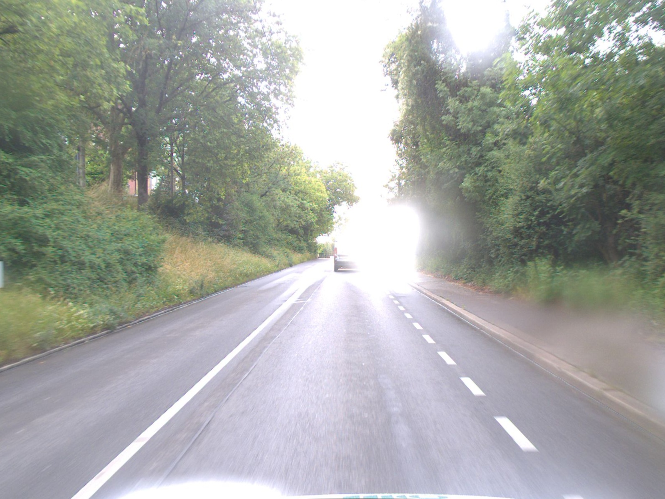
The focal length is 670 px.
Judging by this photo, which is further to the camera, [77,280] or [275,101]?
[275,101]

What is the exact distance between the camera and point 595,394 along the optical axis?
706 cm

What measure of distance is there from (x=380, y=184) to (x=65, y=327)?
39623 mm

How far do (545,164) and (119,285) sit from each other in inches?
455

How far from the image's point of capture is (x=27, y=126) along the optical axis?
17.3 m

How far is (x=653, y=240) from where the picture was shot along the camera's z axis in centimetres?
1191

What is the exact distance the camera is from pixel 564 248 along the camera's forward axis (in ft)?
57.0

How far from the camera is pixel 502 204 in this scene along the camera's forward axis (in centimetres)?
2035

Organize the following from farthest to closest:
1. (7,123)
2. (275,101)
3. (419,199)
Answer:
(275,101)
(419,199)
(7,123)

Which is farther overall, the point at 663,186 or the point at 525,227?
the point at 525,227

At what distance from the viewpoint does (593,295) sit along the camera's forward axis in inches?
507

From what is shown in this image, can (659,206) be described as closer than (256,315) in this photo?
Yes

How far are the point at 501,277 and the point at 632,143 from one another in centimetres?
739

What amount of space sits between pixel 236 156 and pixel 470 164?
47.3 ft

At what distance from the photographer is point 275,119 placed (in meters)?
36.6

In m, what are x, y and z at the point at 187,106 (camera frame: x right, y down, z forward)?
(-6.36, -5.98, 29.67)

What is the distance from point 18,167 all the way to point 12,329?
601 cm

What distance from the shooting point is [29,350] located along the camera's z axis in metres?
10.9

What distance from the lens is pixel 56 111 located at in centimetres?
1807

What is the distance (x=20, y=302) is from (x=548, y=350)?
925cm

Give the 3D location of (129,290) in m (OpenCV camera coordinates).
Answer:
(-4.88, 0.94, 16.39)

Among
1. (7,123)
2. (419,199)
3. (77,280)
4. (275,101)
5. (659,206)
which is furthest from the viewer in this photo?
(275,101)

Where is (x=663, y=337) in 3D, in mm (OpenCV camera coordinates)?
(4795, 1213, 9520)
